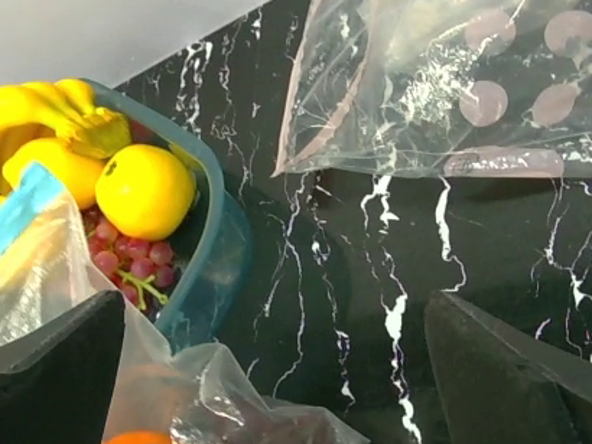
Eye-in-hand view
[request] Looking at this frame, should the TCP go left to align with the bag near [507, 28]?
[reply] No.
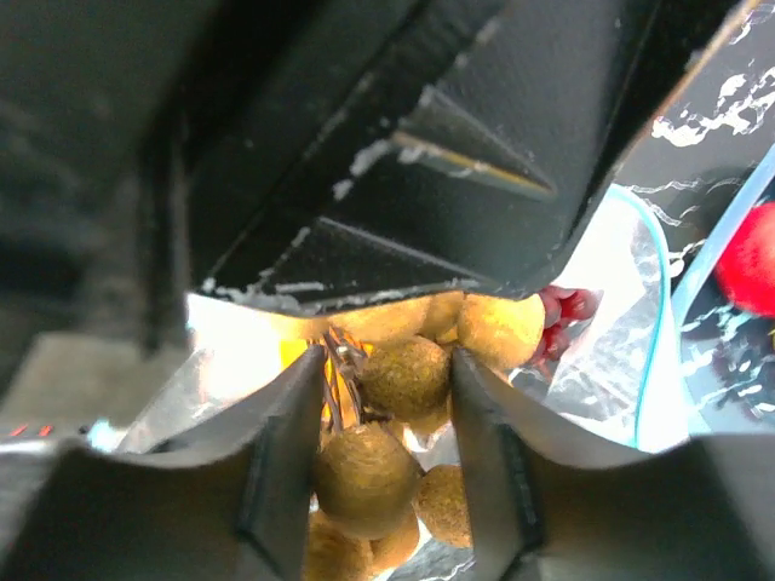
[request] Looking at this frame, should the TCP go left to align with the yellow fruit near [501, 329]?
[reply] No.
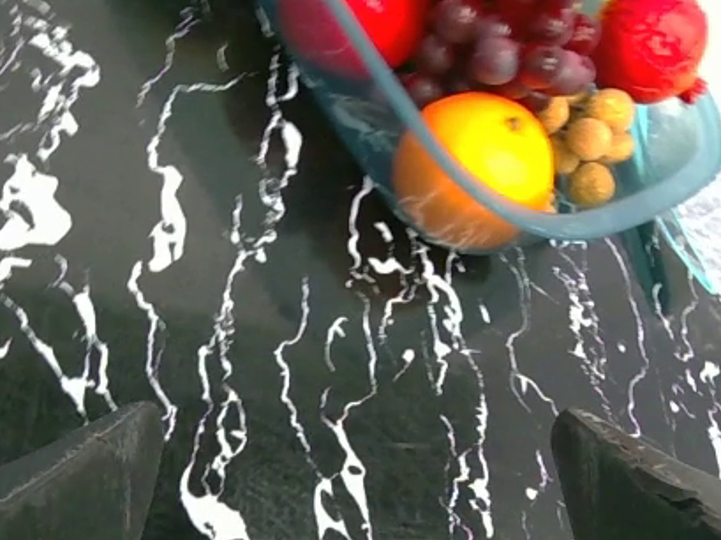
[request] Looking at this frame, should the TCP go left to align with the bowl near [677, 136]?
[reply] No.
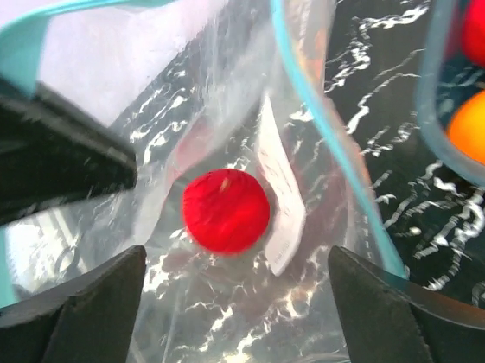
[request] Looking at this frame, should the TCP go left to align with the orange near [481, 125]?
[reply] No.
